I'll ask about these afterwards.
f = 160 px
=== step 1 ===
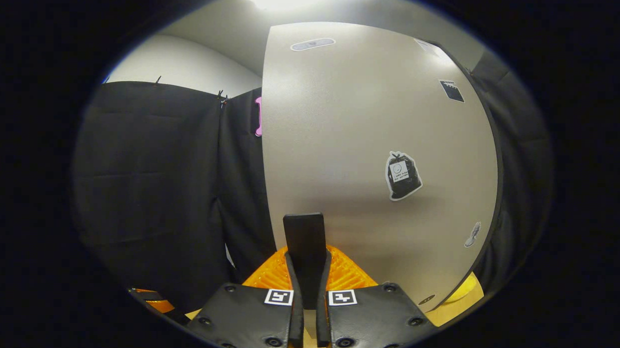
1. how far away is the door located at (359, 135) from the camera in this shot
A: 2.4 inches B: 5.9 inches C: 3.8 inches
B
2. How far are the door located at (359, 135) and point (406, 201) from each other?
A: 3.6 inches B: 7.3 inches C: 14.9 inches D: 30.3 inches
A
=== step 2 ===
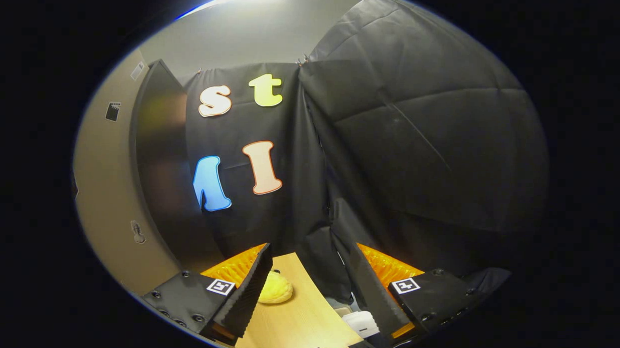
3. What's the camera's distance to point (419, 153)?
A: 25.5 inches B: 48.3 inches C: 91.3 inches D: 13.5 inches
D
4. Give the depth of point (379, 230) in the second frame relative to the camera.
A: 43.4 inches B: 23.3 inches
B
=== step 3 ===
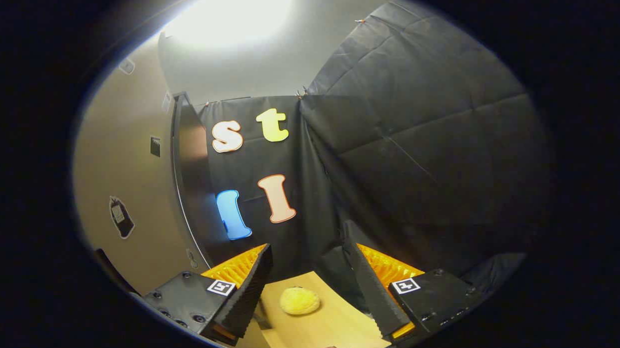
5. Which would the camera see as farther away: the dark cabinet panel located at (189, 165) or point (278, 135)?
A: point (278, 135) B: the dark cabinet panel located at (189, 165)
A
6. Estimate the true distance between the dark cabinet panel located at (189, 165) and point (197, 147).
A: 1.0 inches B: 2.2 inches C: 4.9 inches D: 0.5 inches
C
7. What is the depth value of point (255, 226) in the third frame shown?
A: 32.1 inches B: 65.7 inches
A
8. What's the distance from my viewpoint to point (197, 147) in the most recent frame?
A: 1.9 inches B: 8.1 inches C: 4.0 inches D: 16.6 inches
D
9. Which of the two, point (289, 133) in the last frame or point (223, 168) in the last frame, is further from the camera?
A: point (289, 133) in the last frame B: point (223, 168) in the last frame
A
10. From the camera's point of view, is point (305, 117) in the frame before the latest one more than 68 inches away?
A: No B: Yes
A
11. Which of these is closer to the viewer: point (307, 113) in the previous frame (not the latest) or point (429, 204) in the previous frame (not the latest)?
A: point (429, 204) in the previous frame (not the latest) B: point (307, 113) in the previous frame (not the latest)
A
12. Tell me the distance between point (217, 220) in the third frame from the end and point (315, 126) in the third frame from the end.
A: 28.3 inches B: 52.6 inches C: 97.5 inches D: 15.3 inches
B
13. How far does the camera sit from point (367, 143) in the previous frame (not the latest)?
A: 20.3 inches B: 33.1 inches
A
